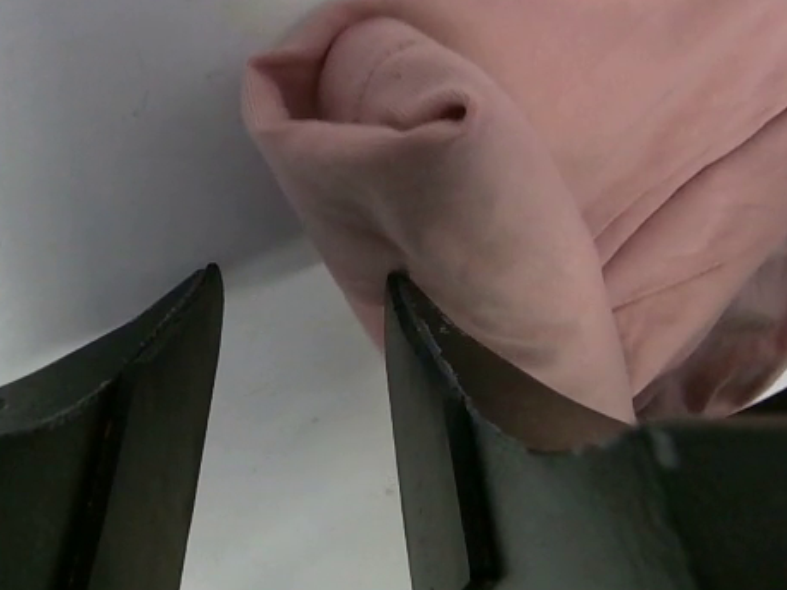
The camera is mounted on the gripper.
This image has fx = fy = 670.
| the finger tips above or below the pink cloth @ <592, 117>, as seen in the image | below |
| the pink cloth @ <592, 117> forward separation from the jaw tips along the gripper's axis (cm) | 4 |
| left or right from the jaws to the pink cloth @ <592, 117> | right |
